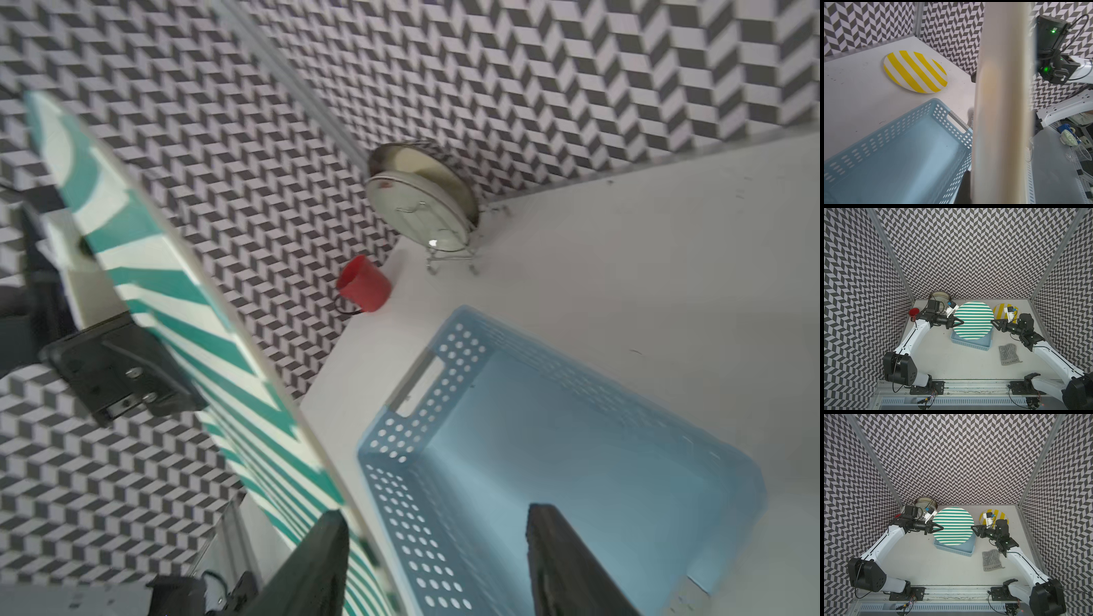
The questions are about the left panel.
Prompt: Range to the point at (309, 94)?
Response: 692 mm

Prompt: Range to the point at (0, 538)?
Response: 512 mm

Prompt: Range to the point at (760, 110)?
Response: 347 mm

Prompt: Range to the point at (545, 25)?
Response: 389 mm

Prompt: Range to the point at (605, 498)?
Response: 271 mm

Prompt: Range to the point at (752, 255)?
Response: 304 mm

